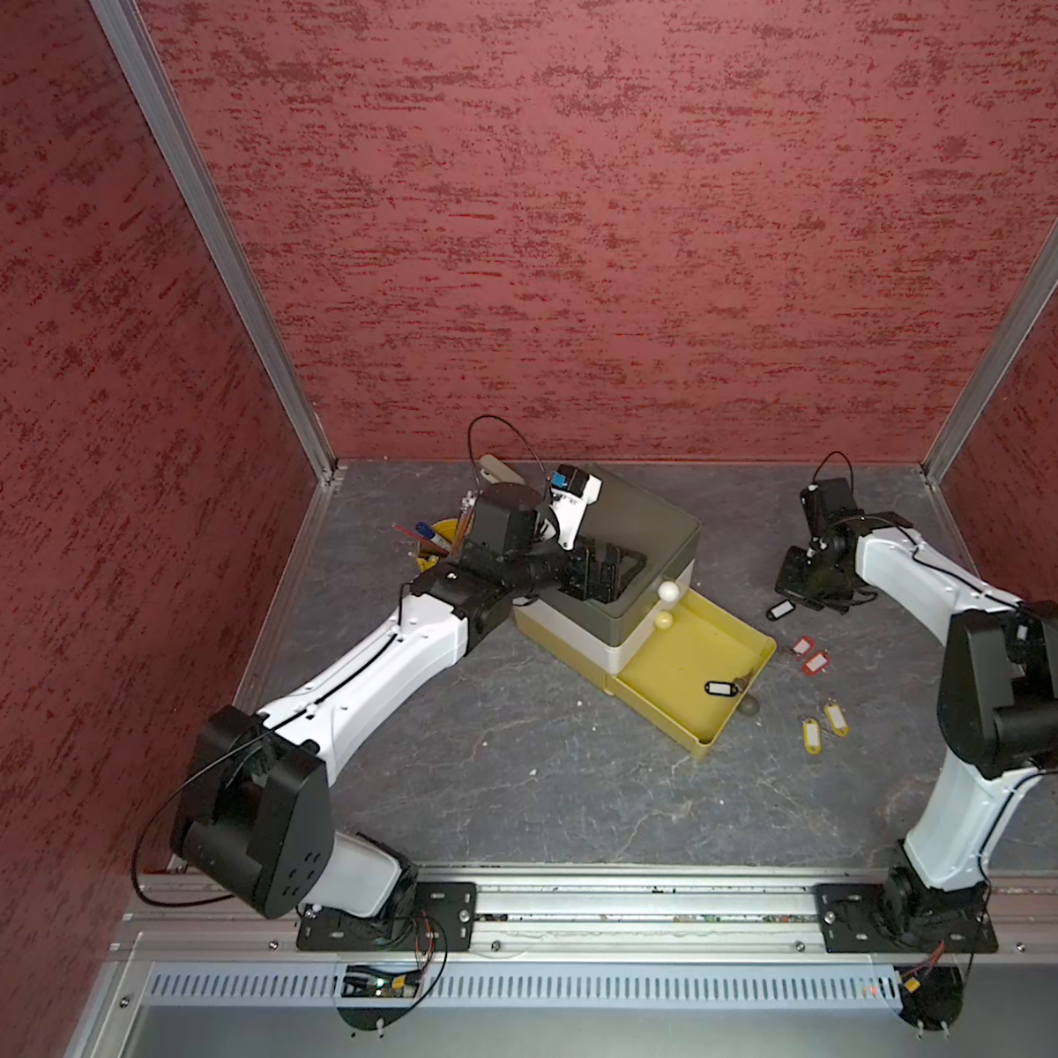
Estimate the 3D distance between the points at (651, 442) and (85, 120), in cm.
89.4
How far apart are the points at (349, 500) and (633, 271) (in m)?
0.650
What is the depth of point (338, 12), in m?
0.719
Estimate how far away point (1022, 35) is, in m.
0.737
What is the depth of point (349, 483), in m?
1.217
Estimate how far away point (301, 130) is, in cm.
81.4
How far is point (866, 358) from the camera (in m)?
1.083
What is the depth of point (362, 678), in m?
0.497
